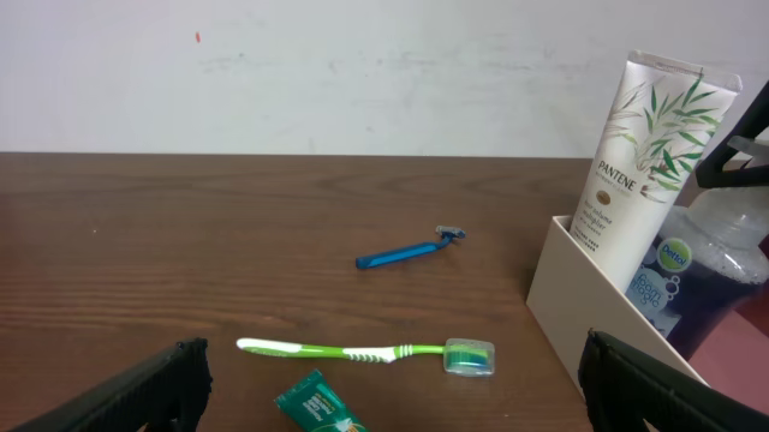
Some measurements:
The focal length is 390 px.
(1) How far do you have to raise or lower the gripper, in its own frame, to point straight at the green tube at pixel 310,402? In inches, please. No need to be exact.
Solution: 6 inches down
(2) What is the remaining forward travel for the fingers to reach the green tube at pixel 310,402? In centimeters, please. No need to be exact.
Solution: about 10 centimeters
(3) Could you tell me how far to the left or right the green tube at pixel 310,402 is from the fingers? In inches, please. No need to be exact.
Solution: 2 inches to the left
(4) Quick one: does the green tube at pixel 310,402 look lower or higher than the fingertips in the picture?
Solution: lower
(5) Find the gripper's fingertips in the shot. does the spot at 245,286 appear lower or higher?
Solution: higher
